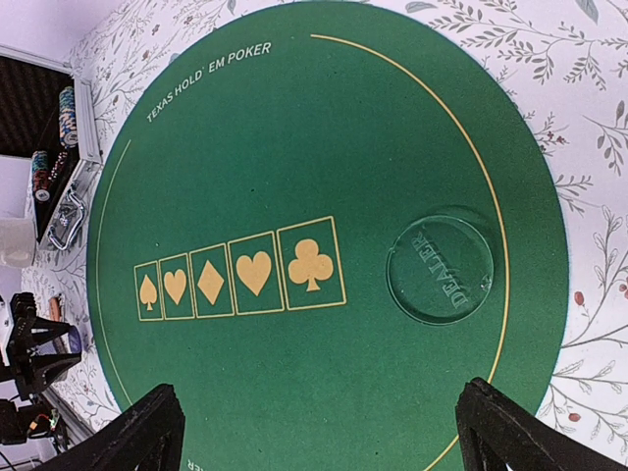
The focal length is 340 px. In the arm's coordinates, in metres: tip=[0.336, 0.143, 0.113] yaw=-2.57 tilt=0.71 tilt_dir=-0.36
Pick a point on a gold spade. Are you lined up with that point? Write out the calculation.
Gold spade: pixel (147, 291)
Going straight down, the gripper lands at: (400, 339)
Offset right in the picture ≈ -0.238 m
Offset up in the picture ≈ 0.022 m
Picture right, in the arm's axes = (cos(yaw), sin(yaw)) = (cos(-2.57), sin(-2.57)) = (-0.841, -0.541)
Picture up, in the arm's axes = (-sin(yaw), cos(yaw)) = (0.541, -0.841)
Move = offset right × picture right + offset up × picture up = -0.238 × (-0.841, -0.541) + 0.022 × (0.541, -0.841) = (0.212, 0.110) m
Target = tip + move = (0.336, 0.143) + (0.212, 0.110) = (0.548, 0.253) m
Distance to move = √(0.212² + 0.110²) = 0.239 m
Lined up (within 0.02 m)? 0.239 ≥ 0.02, so no
